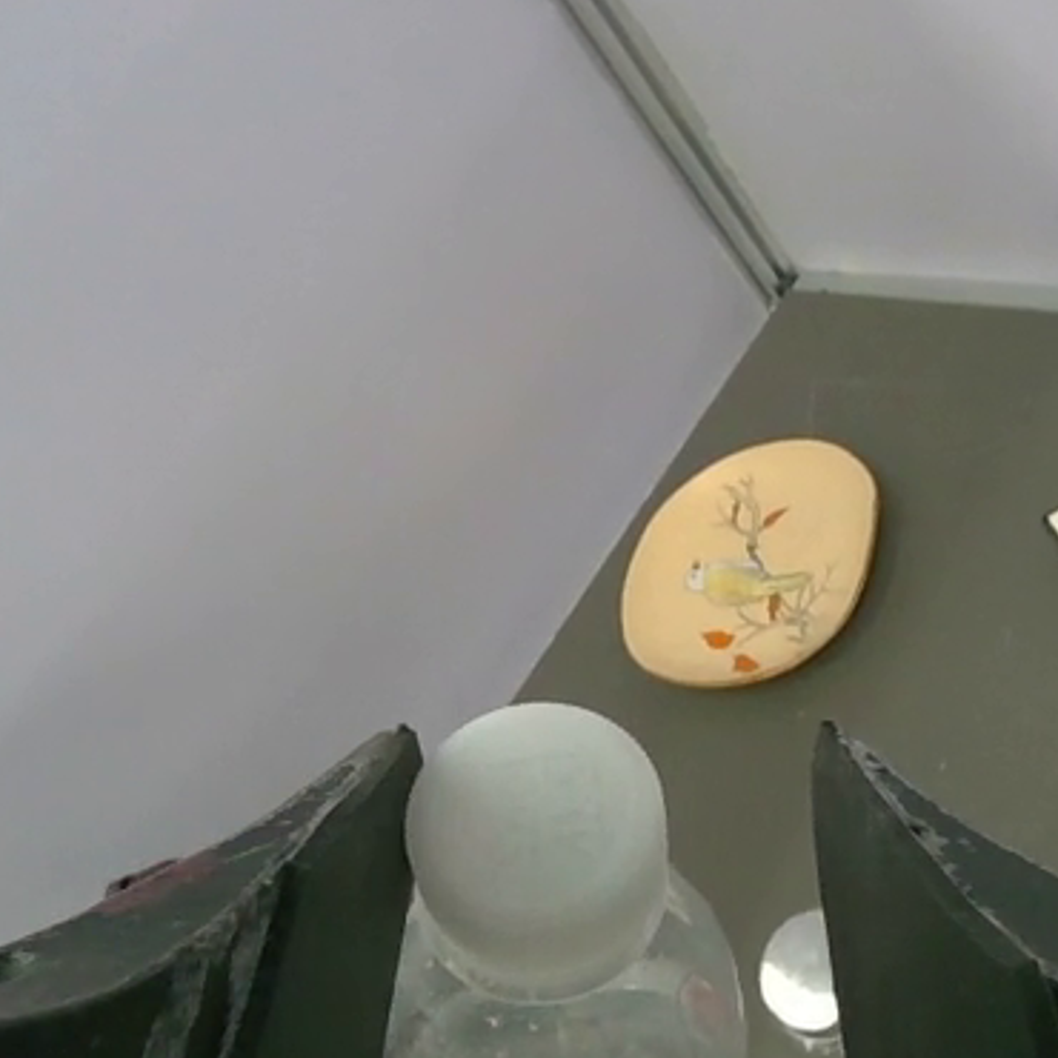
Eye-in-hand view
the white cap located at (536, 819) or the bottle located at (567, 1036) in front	the white cap
